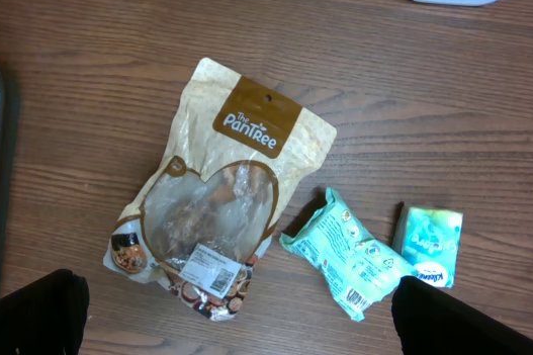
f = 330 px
Q1. how far ahead along the gripper direction is the tan Pantree snack bag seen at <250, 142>
I need it in meters.
A1. 0.216 m

Q2. how far ahead along the gripper direction is the teal packet seen at <362, 268>
I need it in meters.
A2. 0.169 m

Q3. In the left-right direction, how far is the tan Pantree snack bag from the fingers? I need it in meters.
A3. 0.013 m right

